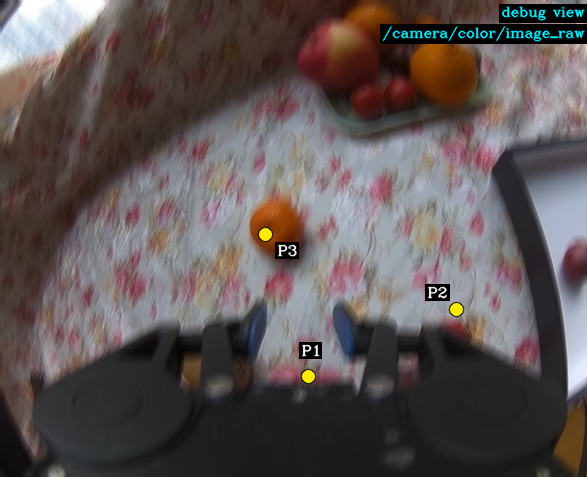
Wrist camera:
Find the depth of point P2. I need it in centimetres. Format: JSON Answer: {"answer_cm": 17.9}
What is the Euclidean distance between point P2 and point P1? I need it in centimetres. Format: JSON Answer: {"answer_cm": 12.4}
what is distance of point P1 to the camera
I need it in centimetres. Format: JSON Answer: {"answer_cm": 19.2}
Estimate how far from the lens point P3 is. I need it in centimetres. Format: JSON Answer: {"answer_cm": 19.9}
